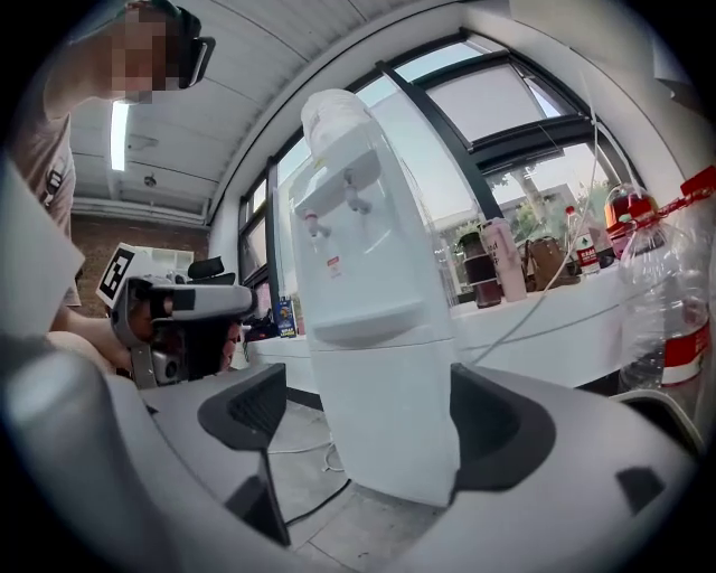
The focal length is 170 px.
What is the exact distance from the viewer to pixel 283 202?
1.596m

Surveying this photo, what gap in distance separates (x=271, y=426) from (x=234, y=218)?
295.1cm

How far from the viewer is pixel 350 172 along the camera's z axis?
0.932 ft

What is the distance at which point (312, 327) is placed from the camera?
1.027ft

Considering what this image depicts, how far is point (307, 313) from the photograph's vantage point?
371mm

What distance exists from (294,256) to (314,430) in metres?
0.709

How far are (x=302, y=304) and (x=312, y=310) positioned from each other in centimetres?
3.0

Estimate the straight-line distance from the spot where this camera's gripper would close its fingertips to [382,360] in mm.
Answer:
172

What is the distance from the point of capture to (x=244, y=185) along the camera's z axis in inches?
79.39

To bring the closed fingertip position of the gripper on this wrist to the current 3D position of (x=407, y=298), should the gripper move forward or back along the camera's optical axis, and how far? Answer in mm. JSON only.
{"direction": "forward", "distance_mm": 154}

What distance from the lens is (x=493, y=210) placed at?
0.574 metres

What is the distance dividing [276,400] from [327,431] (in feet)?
2.421

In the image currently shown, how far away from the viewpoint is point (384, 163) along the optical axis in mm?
260

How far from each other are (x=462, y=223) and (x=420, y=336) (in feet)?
2.420

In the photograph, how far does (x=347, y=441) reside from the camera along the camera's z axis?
0.307 m

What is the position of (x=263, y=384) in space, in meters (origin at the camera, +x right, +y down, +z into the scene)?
(-0.042, 0.043, 0.062)

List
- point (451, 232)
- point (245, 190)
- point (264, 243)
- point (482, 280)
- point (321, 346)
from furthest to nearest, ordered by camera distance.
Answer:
point (245, 190) > point (264, 243) > point (451, 232) > point (482, 280) > point (321, 346)

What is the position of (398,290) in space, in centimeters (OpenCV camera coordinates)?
(6.1, 0.8, 27.2)

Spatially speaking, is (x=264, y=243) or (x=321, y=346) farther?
(x=264, y=243)

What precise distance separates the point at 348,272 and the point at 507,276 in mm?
470

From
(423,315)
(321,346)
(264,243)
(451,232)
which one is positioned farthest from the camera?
(264,243)

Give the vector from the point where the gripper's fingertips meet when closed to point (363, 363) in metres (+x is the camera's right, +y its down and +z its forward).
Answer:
(0.010, 0.081, 0.173)

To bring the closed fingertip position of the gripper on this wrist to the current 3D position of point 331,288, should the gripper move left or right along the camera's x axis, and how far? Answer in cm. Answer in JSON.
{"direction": "left", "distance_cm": 5.6}

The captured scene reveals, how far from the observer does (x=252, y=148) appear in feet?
5.016

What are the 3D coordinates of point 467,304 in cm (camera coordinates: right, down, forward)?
(42.1, 7.7, 61.4)

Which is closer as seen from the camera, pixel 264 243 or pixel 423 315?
pixel 423 315

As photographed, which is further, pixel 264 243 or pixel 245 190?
pixel 245 190
